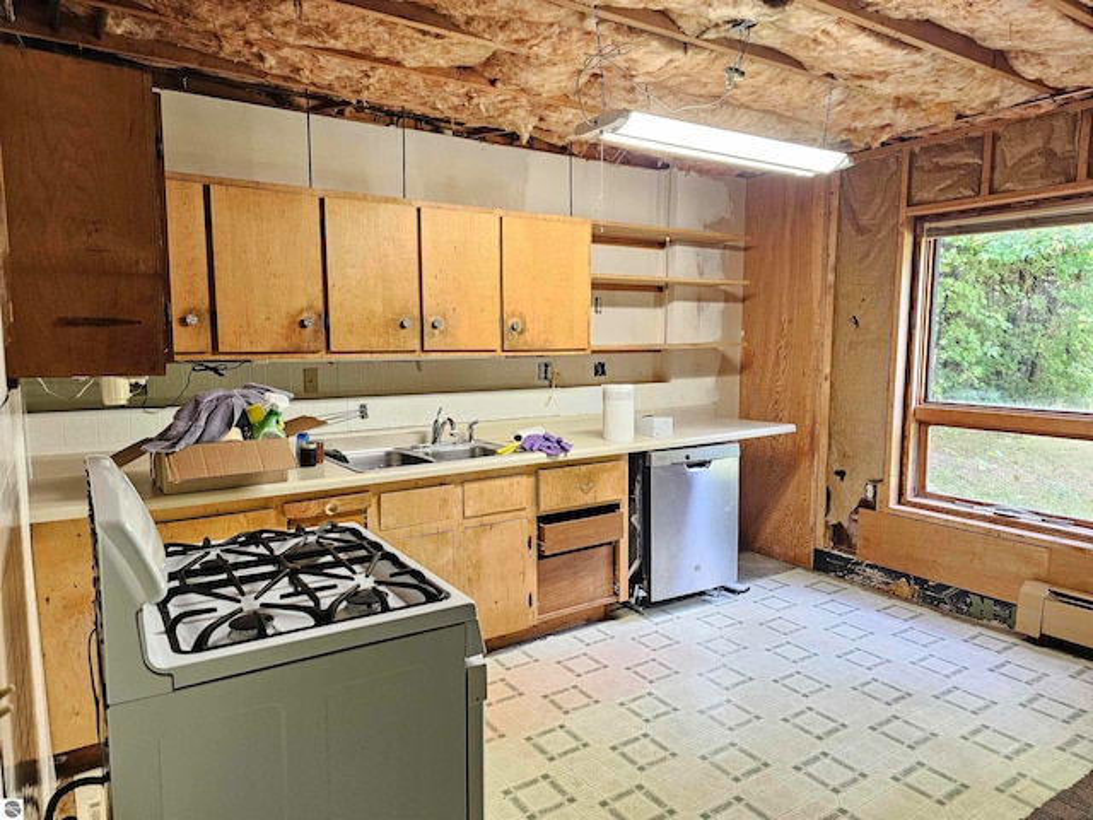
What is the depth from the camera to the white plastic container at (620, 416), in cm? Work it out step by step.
Edges: (618, 384), (618, 442)
Real span across the line of sight ≈ 29.4 cm
Span in pixels = 442 - 384 = 58 px
Focal length ≈ 700 px
Depth = focal length · real span / span in pixels = 700 · 29.4 / 58 = 354.8 cm
